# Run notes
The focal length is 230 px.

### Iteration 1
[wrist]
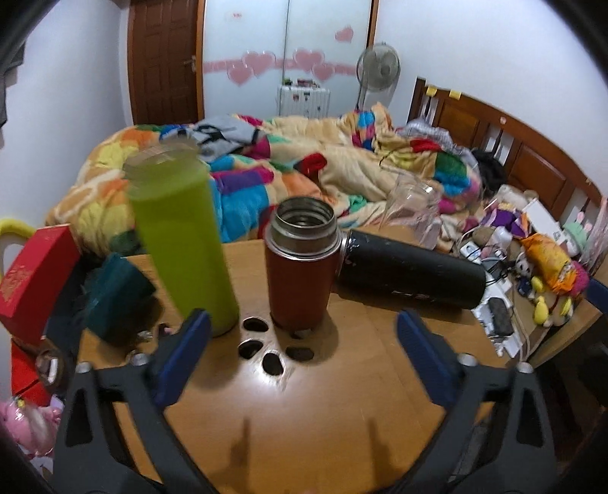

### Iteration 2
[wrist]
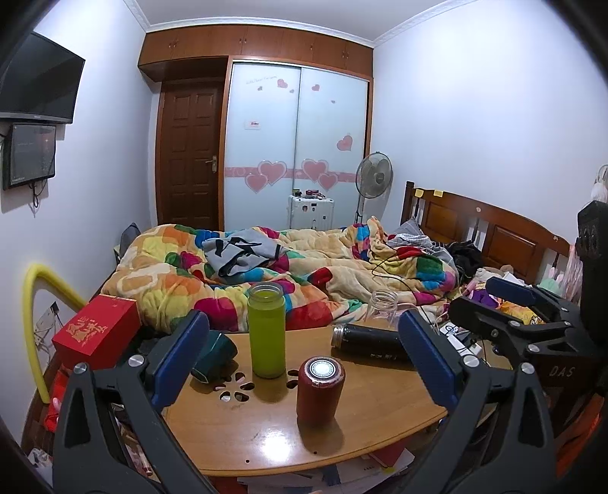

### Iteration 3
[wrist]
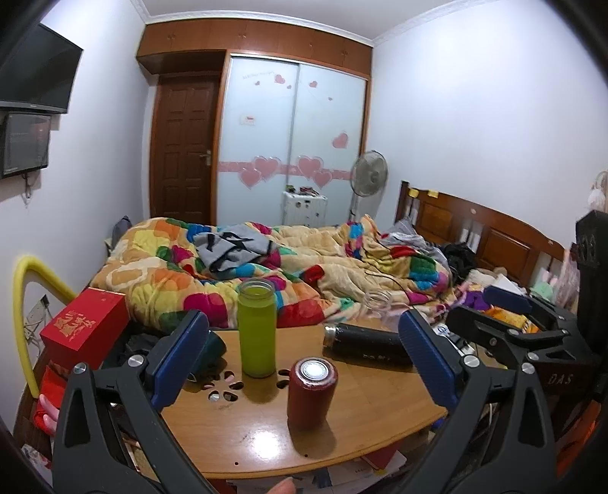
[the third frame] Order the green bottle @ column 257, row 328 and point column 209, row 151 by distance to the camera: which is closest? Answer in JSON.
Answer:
{"result": "green bottle @ column 257, row 328"}
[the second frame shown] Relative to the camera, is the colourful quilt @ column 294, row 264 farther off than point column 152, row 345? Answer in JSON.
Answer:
{"result": true}
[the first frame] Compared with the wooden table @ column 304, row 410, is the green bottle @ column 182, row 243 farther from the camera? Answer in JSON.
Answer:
{"result": false}
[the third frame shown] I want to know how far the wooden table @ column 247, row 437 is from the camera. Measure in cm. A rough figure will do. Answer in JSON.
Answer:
{"result_cm": 25}
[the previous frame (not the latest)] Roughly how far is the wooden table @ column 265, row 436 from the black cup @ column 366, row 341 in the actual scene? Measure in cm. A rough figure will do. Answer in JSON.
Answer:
{"result_cm": 27}
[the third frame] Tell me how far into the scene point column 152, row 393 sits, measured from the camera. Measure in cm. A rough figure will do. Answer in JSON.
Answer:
{"result_cm": 6}
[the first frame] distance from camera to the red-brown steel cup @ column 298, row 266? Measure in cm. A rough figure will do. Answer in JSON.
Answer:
{"result_cm": 17}
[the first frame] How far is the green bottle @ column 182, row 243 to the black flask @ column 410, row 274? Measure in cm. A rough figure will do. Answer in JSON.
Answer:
{"result_cm": 22}
